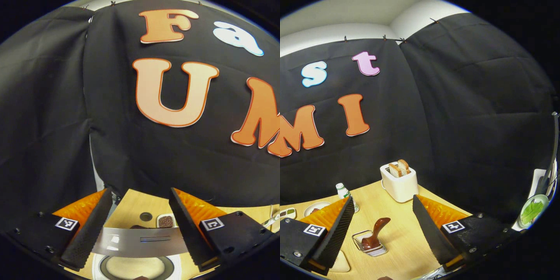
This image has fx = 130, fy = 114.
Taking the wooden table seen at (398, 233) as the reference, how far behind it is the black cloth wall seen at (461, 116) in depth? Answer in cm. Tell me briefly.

44.8 cm behind.

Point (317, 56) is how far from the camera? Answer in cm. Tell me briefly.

46.0 cm or so.

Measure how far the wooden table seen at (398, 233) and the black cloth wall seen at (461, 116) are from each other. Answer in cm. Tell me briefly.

~77.8 cm

